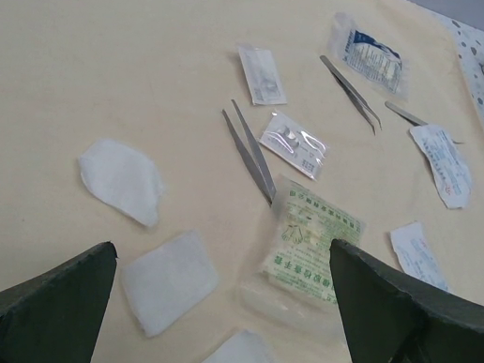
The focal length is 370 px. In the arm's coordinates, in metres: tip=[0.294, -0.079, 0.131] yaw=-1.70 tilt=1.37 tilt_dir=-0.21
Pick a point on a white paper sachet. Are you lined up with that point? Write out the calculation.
White paper sachet: at (172, 279)
Spot straight below the gripper: (161, 301)
Offset right in the picture ≈ 0.005 m
Offset up in the picture ≈ 0.016 m
Picture right, in the arm's axes = (cos(yaw), sin(yaw)) = (cos(-1.70), sin(-1.70)) = (-0.129, -0.992)
Picture up, in the arm's axes = (-sin(yaw), cos(yaw)) = (0.992, -0.129)
Move = offset right * picture right + offset up * picture up = 0.005 * (-0.129, -0.992) + 0.016 * (0.992, -0.129) = (0.015, -0.007) m
Target = tip + move = (0.294, -0.079) + (0.015, -0.007) = (0.309, -0.086) m
Distance to move = sqrt(0.015^2 + (-0.007)^2) = 0.017 m
Lined up (within 0.02 m)? 0.017 < 0.02, so yes
